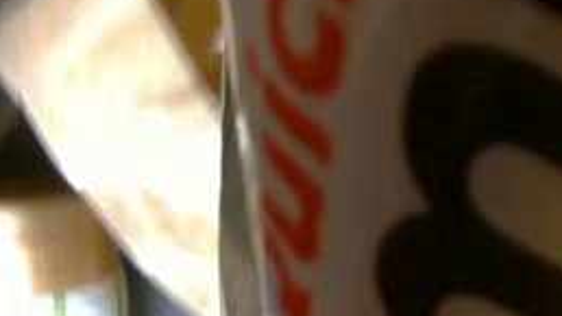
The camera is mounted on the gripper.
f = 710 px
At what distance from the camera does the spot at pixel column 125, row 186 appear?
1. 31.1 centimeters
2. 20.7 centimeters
2
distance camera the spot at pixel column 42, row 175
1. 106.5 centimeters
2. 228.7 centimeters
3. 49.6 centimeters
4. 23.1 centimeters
4
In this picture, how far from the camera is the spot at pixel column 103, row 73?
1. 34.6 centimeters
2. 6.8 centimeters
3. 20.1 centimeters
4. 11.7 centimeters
3
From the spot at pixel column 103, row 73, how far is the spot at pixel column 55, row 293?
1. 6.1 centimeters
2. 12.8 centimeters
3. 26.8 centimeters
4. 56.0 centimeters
1
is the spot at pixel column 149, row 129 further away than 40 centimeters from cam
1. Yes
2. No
2
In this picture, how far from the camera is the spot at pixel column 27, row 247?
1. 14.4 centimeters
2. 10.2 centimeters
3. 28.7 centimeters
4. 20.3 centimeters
4
